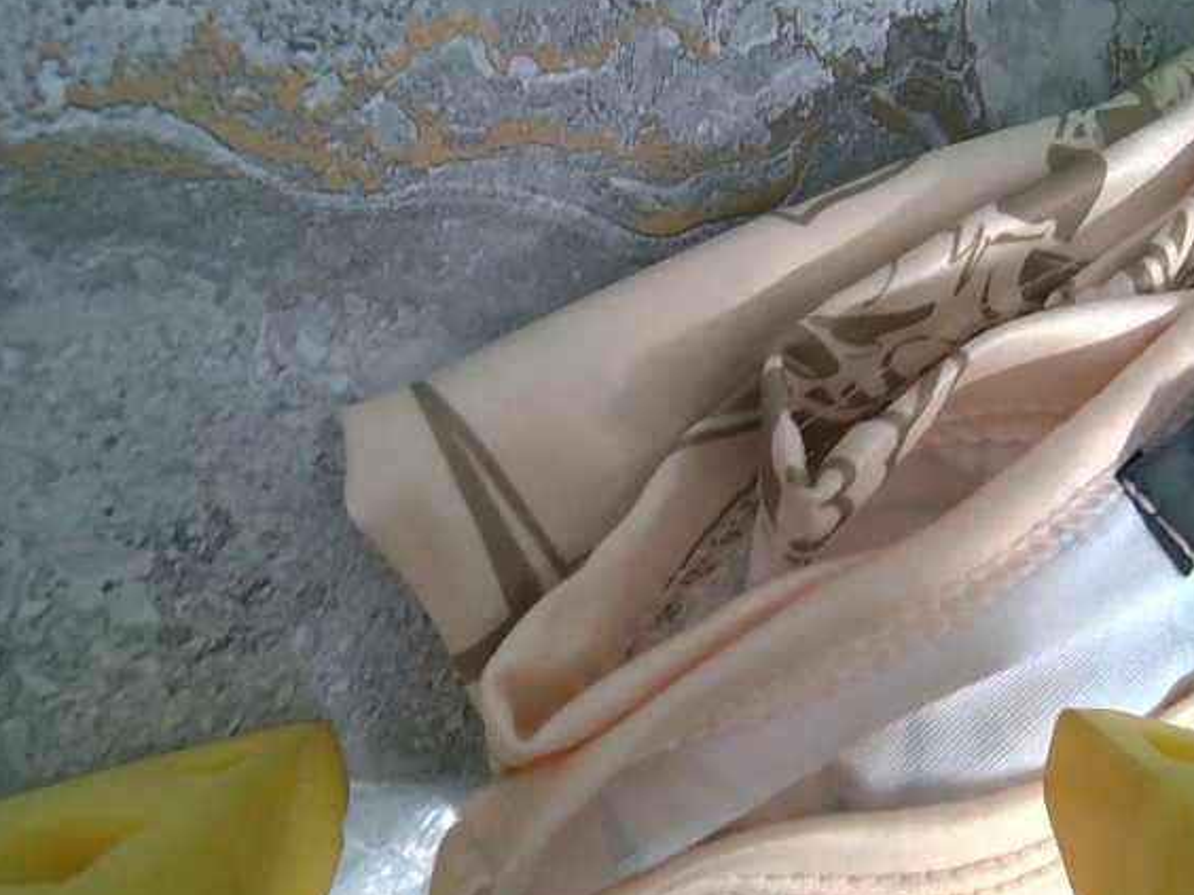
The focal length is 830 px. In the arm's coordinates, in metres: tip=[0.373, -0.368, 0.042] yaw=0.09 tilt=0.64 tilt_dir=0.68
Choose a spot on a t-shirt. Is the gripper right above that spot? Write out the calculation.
T-shirt: pixel (627, 470)
Where the gripper would land: (691, 762)
Error right in the picture: about -0.003 m
Error up in the picture: about 0.032 m
Picture right, in the arm's axes = (cos(yaw), sin(yaw)) = (cos(0.09), sin(0.09)) = (0.996, 0.090)
Picture up, in the arm's axes = (-sin(yaw), cos(yaw)) = (-0.090, 0.996)
Move = error right * picture right + error up * picture up = -0.003 * (0.996, 0.090) + 0.032 * (-0.090, 0.996) = (-0.006, 0.032) m
Target = tip + move = (0.373, -0.368) + (-0.006, 0.032) = (0.367, -0.336) m
Length of the move = sqrt((-0.006)^2 + 0.032^2) = 0.033 m
Lined up (within 0.02 m)? 0.033 >= 0.02, so no
